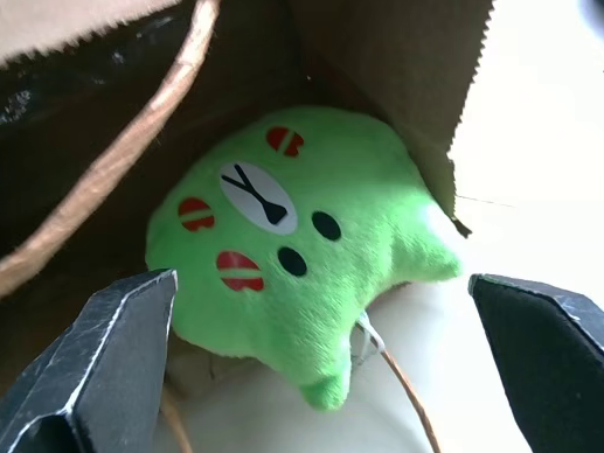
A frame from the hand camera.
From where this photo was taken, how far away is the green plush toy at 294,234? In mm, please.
Roughly 145 millimeters from the viewpoint.
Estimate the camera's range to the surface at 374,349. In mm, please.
I'd estimate 182 millimeters.
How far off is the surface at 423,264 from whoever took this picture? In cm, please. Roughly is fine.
15 centimeters or so.
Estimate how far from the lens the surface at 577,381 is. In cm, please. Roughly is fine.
The surface at 577,381 sits about 7 centimeters away.
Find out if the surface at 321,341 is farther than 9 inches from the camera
Nope
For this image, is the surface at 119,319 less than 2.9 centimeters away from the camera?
Nope
